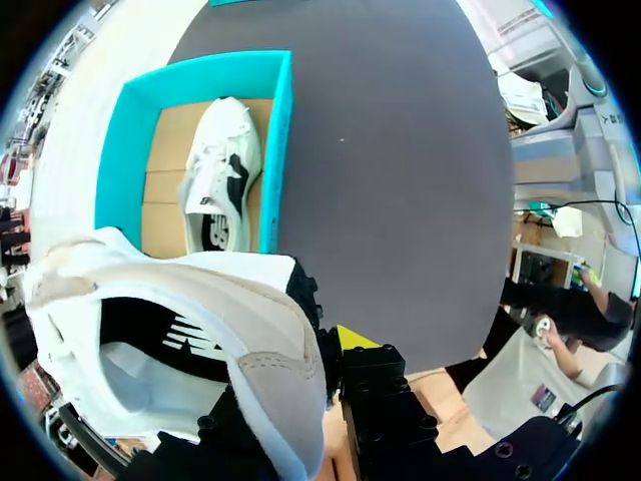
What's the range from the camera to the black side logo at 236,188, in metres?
The depth is 0.274 m.
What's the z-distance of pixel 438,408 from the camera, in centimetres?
Depth: 157.2 cm.
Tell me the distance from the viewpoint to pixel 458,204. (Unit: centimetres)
39.3 cm or so.
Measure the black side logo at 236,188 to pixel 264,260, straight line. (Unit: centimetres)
Around 19.9 cm, point to point.
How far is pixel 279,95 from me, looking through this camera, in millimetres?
Approximately 198 mm.
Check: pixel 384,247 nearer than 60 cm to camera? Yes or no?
Yes
